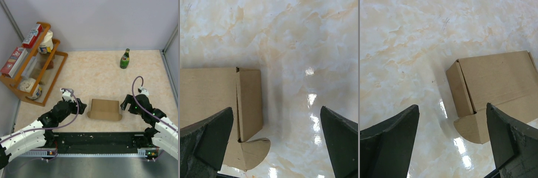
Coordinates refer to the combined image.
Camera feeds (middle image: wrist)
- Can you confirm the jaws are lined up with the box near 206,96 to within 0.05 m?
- No.
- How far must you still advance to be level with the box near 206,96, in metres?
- 0.037 m.
